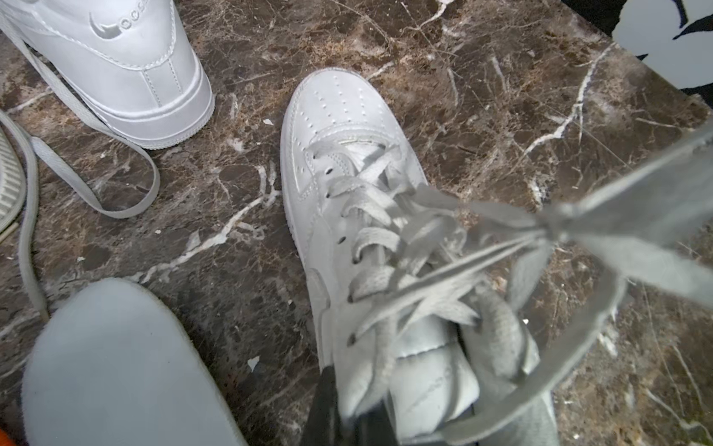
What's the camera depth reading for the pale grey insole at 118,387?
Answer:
5.7 in.
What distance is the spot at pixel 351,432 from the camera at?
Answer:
2.8 in.
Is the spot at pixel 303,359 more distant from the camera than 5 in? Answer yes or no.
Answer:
Yes.
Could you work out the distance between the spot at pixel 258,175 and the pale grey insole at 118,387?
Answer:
5.6 in.
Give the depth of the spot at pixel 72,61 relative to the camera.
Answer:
5.5 in.
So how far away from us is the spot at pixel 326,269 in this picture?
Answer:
4.4 in.
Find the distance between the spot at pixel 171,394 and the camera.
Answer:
5.8 in.
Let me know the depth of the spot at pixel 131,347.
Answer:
6.0 in.
